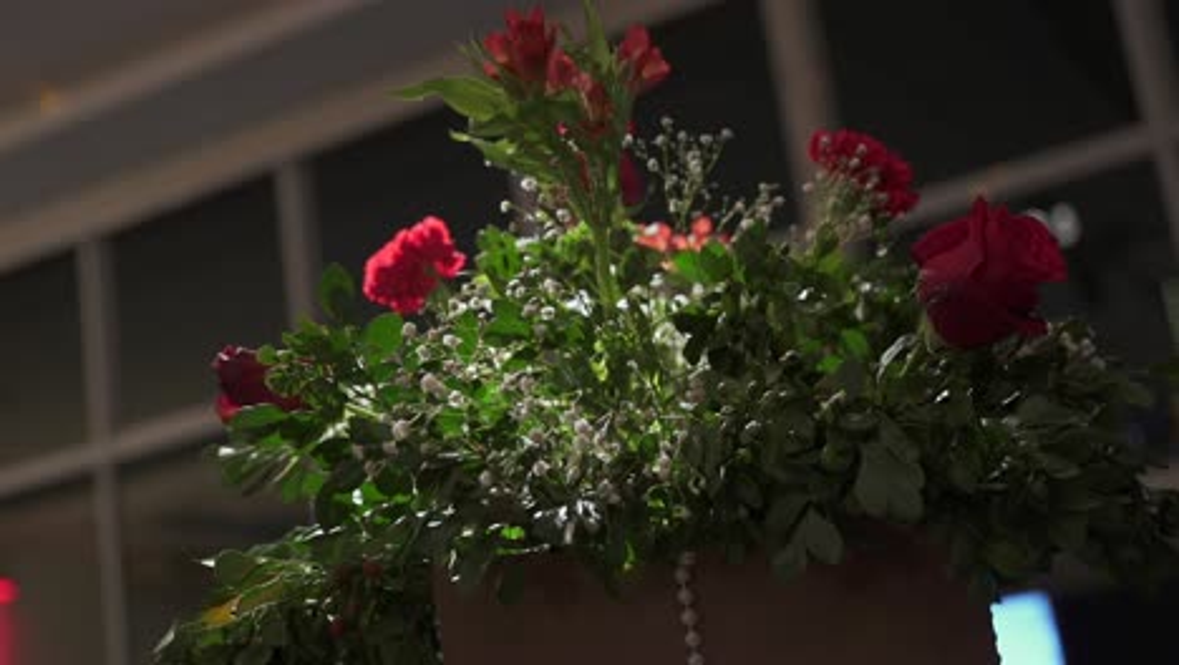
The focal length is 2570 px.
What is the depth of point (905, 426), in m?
1.226
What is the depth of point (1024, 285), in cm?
122.8
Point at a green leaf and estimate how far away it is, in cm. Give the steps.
Pixel: (462, 96)
Endpoints: (401, 89), (507, 104)
Apparent size = sqrt((507 - 401)^2 + (104 - 89)^2) = 107 px
Physical size: about 5.5 cm
Distance from the camera = focal length * physical size / apparent size = 2570 * 5.5 / 107 = 132.1 cm
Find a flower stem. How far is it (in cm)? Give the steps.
Pixel: (603, 268)
Endpoints: (600, 225), (608, 308)
Apparent size = sqrt((608 - 600)^2 + (308 - 225)^2) = 83 px
Physical size: about 4.3 cm
Distance from the camera = focal length * physical size / apparent size = 2570 * 4.3 / 83 = 133.1 cm
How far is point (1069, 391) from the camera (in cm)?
128.5
